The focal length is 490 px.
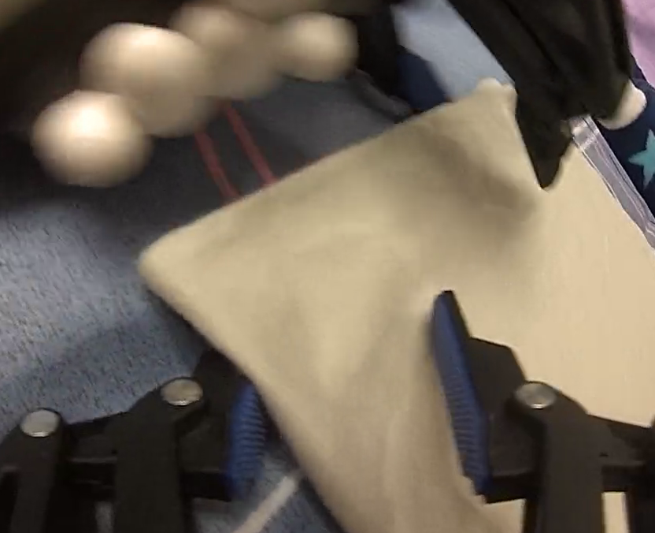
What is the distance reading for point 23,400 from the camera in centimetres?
7.6

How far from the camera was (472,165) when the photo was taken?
17.6 cm

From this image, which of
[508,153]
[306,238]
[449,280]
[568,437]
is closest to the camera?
[568,437]

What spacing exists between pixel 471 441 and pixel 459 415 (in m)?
0.011

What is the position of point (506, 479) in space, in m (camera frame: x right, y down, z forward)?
(0.027, 0.035, 0.068)

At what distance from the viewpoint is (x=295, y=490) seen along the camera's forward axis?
9.6 cm

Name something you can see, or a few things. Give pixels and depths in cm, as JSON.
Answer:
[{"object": "cream cloth", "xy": [382, 279], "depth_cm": 12.5}]

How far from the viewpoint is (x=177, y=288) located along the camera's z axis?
0.094 metres

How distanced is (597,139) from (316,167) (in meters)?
0.345

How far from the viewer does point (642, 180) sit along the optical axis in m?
0.411

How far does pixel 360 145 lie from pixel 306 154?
0.73 inches

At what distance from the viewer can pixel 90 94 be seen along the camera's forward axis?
70 mm

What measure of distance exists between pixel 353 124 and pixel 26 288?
12.4cm

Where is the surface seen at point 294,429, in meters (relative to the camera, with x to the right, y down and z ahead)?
(-0.007, 0.033, 0.093)

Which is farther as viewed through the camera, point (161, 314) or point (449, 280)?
point (449, 280)

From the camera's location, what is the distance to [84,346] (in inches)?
3.43

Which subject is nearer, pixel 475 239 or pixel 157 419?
pixel 157 419

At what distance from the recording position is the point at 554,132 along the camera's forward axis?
0.149 metres
